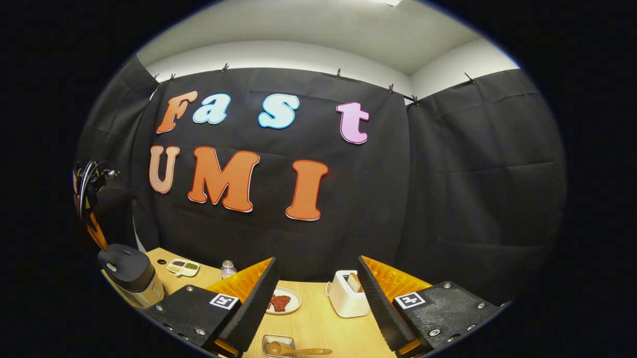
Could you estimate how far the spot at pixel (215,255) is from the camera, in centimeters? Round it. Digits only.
65

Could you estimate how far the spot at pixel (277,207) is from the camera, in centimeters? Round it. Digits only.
73

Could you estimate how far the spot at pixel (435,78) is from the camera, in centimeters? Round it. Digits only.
127

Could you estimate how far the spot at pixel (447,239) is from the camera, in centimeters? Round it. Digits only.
55

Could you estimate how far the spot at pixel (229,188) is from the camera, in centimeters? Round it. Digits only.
70

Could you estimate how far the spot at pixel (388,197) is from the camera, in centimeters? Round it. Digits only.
83

